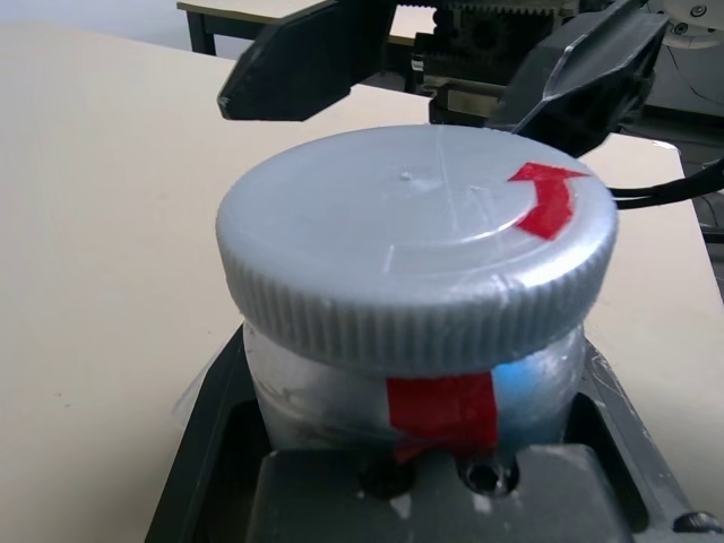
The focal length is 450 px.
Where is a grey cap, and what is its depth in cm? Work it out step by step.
Position in the image: (396, 251)
Endpoints: (221, 251), (611, 251)
Span in the image = 611 - 221 = 390 px
Physical span ≈ 5.5 cm
Distance = focal length * physical span / span in the image = 450 * 5.5 / 390 = 6.3 cm
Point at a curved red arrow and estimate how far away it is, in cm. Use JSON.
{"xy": [551, 214], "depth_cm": 6.4}
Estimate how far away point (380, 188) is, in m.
0.072
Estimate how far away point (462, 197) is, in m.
0.068
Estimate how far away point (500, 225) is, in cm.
6.2
